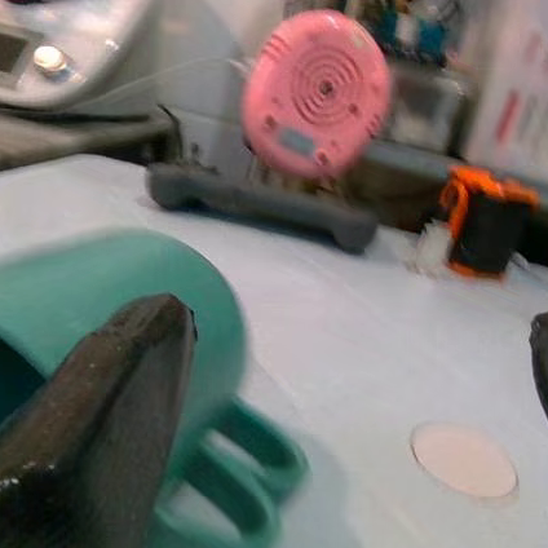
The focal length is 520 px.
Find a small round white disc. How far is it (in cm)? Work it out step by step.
Position in the image: (465, 460)
Edges: (411, 438), (517, 480)
Size in the image = √((517 - 411)² + (480 - 438)²) = 114 px
Real size ≈ 4.9 cm
Distance = focal length · real size / size in the image = 520 · 4.9 / 114 = 22.4 cm
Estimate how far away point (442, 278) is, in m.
0.467
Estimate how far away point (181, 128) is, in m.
0.938
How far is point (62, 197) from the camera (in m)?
0.434
